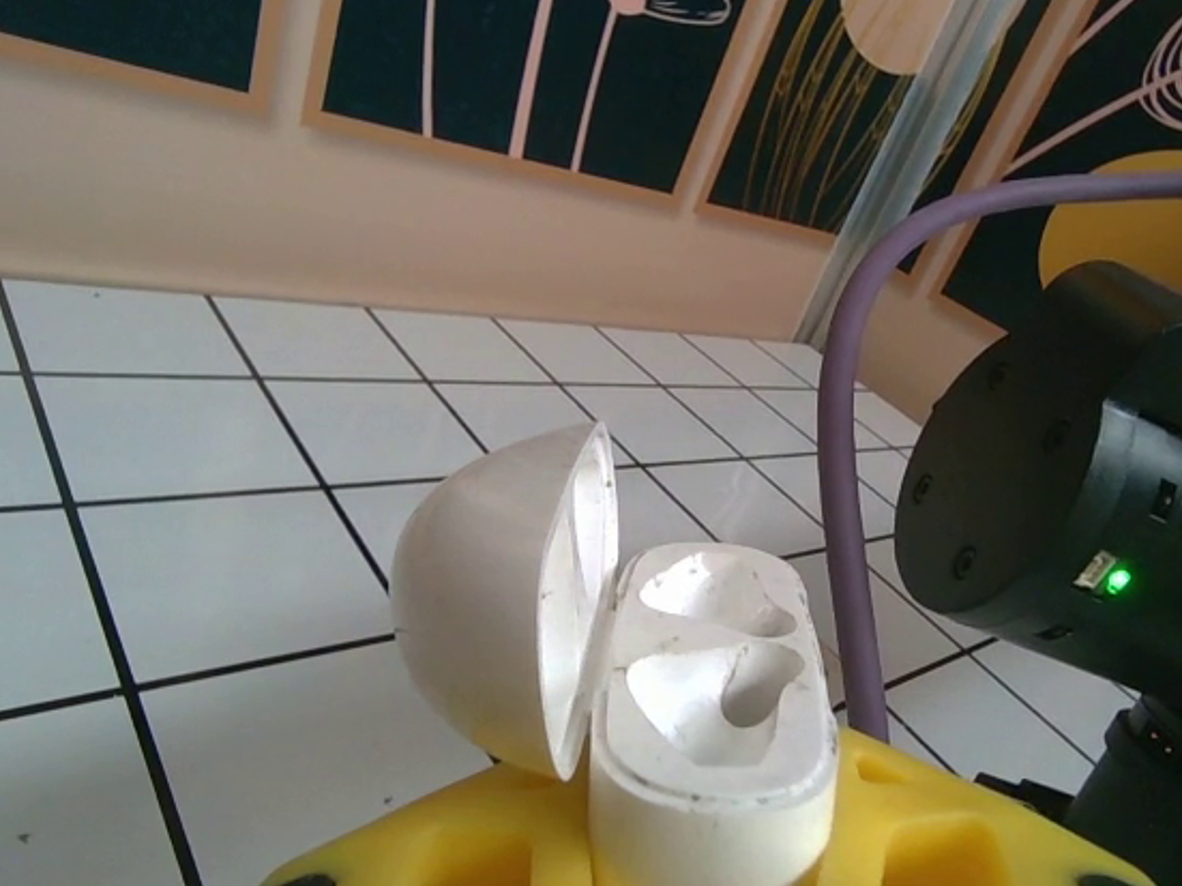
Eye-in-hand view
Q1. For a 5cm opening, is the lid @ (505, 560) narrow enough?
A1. Yep

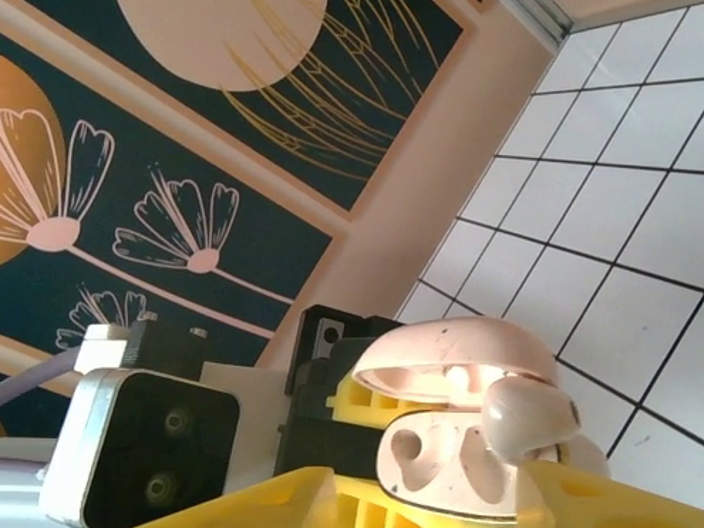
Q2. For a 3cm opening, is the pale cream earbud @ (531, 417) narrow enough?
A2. Yep

